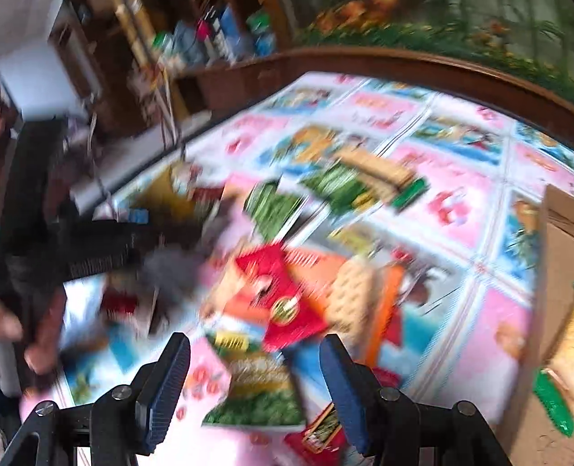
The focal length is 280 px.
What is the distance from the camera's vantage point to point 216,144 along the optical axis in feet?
1.340

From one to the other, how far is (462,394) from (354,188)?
171 mm

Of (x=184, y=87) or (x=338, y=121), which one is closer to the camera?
(x=338, y=121)

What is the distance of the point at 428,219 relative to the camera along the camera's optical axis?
21.6 cm

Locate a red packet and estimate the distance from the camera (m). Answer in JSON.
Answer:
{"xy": [281, 302], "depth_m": 0.145}

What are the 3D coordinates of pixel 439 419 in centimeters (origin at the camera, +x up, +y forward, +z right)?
(-5.4, 6.1, 4.9)

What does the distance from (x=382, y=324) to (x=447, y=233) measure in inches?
4.13

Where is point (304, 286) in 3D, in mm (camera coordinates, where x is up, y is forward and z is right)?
(-31, 161, 11)

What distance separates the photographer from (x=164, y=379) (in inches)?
2.96

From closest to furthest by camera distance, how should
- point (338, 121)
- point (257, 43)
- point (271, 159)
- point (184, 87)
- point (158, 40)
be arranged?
point (271, 159), point (338, 121), point (257, 43), point (158, 40), point (184, 87)

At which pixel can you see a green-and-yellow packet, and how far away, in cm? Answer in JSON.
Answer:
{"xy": [258, 388], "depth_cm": 12.5}

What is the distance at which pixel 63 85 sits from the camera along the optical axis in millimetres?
2732

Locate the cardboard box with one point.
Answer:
(564, 271)

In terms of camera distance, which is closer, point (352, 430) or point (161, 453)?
point (352, 430)

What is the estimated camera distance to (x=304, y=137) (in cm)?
36.2

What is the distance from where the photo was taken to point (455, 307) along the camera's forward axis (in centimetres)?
15.6

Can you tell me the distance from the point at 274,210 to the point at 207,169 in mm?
172

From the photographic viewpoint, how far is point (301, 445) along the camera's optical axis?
10.8cm

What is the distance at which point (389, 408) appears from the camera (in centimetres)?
6.4

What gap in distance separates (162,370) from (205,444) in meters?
0.085
